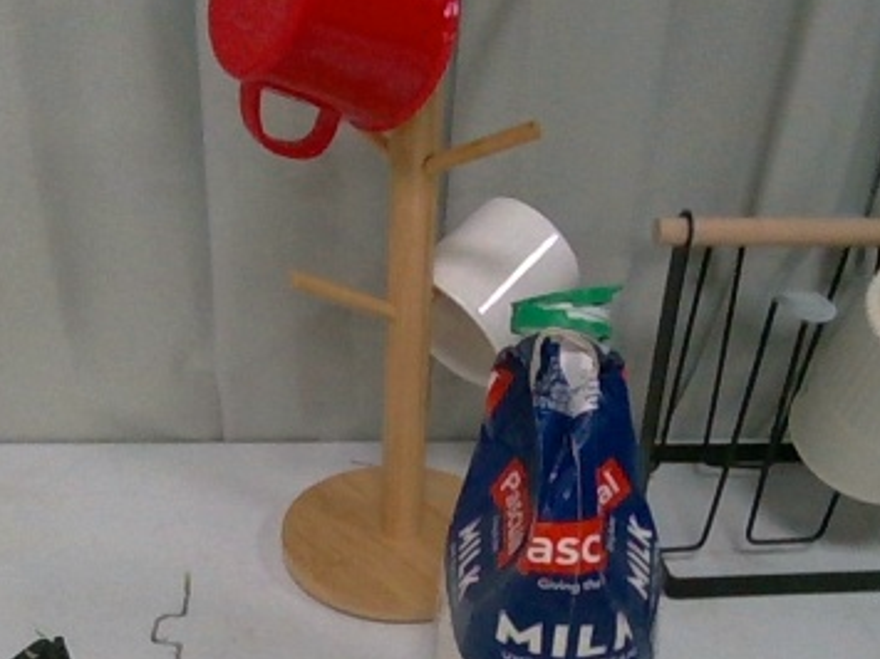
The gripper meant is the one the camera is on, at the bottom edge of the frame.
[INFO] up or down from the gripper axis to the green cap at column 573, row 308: Down.
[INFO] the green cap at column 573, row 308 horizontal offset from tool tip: Right 5.0cm.
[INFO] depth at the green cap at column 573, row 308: 28.9cm.
